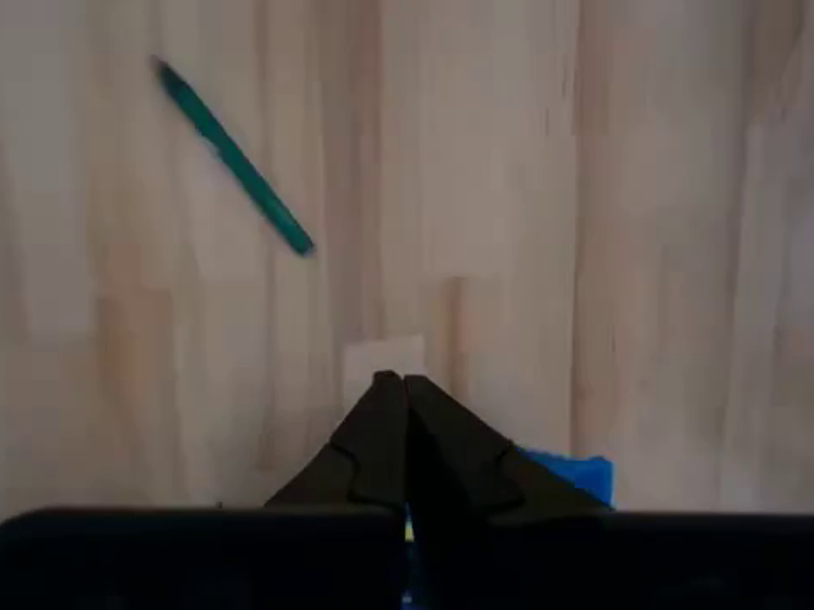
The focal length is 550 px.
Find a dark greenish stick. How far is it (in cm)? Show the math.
Pixel: (178, 90)
Edges: (153, 58), (309, 253)
Span in the image = √((309 - 153)² + (253 - 58)²) = 250 px
True span ≈ 9.0 cm
Depth = focal length · true span / span in the image = 550 · 9.0 / 250 = 19.8 cm
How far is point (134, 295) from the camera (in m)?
0.200
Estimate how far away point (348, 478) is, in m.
0.065
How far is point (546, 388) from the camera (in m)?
0.298
